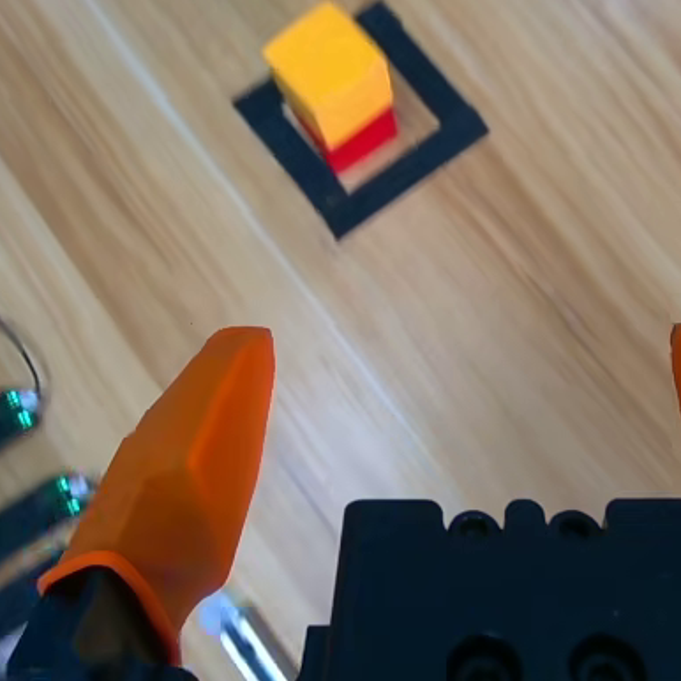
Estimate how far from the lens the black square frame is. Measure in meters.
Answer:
It's roughly 0.376 m from the lens.
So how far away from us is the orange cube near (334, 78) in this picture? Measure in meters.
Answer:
Its depth is about 0.297 m.
